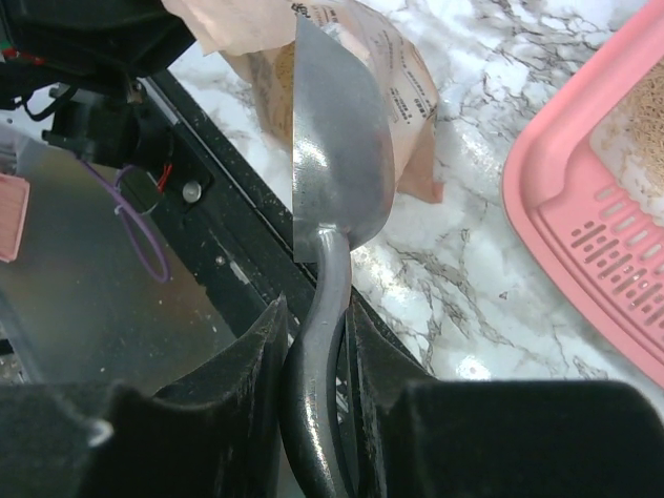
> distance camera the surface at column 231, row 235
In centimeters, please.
Depth: 52.7 centimeters.
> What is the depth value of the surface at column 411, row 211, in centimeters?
About 43.2 centimeters from the camera.
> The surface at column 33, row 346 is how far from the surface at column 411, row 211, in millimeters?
Close to 670 millimeters.
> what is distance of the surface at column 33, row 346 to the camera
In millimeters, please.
About 687 millimeters.
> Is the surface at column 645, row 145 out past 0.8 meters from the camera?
No
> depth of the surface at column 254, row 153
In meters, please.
Its depth is about 0.515 meters.
